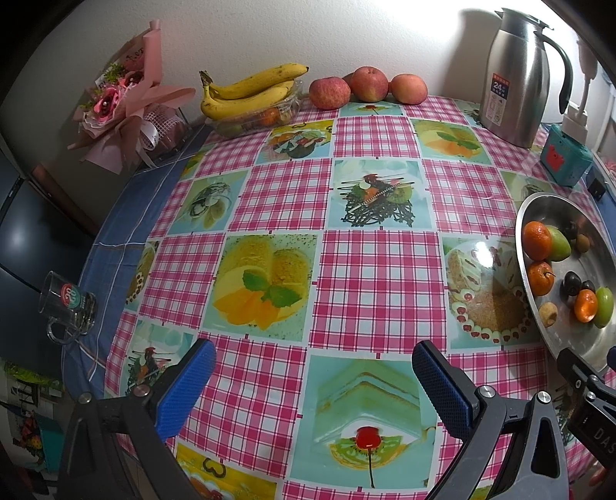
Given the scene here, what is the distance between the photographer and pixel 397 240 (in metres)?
0.227

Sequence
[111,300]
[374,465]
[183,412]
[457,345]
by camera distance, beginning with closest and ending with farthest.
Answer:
[183,412] → [374,465] → [457,345] → [111,300]

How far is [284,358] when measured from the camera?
19.9 centimetres

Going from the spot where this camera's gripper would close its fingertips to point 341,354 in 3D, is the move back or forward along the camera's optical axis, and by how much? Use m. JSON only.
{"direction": "forward", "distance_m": 0.061}

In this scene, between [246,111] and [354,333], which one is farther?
[246,111]

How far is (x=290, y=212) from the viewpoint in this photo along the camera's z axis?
0.272 m

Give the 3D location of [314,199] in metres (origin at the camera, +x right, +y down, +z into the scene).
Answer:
(0.003, -0.086, 0.274)

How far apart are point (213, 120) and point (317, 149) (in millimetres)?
226

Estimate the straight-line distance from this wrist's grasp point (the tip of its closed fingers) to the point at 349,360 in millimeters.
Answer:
77

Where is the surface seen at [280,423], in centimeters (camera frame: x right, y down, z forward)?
(-2.7, 12.9, 16.9)

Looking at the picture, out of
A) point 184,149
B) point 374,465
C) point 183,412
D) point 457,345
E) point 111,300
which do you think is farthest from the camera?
point 184,149

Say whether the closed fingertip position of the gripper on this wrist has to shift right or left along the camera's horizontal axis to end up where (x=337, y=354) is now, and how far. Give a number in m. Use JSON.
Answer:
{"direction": "right", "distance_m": 0.022}

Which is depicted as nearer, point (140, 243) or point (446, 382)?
point (446, 382)

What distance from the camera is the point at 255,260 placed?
253 millimetres

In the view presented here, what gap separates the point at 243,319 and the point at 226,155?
0.976ft

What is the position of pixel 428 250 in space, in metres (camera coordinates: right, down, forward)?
(0.116, -0.020, 0.215)

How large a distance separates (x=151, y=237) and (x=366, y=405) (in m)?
0.381

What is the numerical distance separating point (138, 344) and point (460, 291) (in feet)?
1.240

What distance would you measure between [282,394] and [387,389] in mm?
89

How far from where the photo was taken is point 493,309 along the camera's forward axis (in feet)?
0.571

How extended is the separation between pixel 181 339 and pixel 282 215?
0.186 meters

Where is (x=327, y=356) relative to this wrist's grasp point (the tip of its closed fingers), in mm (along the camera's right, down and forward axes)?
(13, 39, 62)

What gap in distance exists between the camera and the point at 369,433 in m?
0.153

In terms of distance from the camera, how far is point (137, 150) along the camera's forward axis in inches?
13.75

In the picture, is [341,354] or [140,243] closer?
[341,354]

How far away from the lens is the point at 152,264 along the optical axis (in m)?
0.292

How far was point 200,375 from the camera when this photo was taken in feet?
0.283
